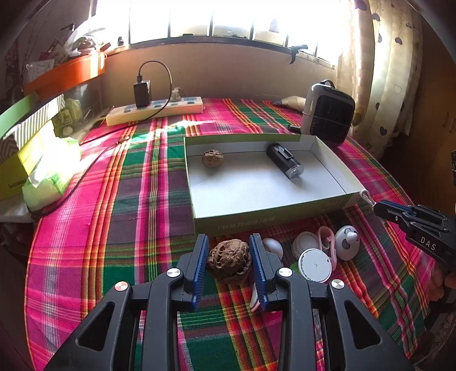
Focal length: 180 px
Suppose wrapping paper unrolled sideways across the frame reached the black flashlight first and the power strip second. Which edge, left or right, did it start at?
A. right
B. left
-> A
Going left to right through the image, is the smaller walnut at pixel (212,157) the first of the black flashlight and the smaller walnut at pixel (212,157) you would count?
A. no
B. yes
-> B
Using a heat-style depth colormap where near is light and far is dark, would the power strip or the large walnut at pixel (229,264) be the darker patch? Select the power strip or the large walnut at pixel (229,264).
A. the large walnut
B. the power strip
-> B
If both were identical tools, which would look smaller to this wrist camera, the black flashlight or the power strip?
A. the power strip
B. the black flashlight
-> A
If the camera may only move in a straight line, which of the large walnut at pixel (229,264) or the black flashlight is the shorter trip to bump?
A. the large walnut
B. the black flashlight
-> A
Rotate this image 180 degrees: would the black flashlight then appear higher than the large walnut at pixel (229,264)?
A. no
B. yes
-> A
